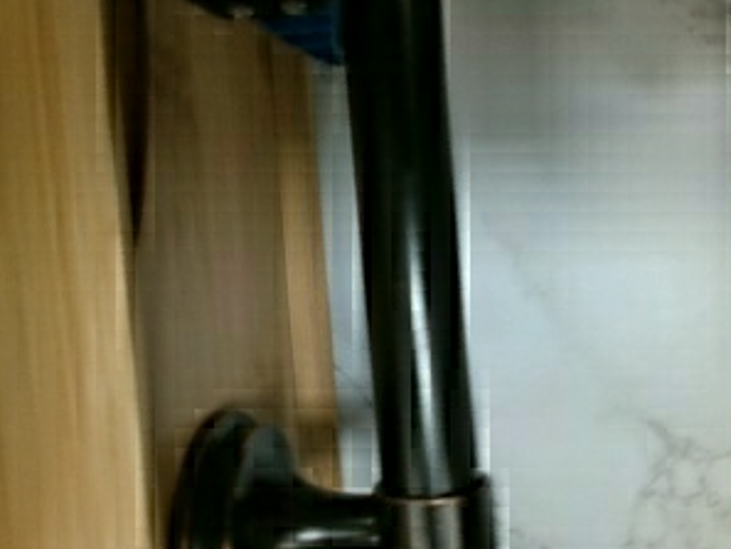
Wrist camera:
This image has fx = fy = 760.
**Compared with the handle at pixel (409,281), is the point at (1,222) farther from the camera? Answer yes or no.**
no

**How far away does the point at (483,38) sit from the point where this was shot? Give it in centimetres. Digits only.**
23.7

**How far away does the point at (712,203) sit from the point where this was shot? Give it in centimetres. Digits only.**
22.4

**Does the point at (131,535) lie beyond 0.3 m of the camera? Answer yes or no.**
no

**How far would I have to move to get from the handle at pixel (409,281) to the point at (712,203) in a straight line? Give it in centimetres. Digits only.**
12.0

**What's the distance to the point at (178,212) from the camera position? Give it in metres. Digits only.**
0.159

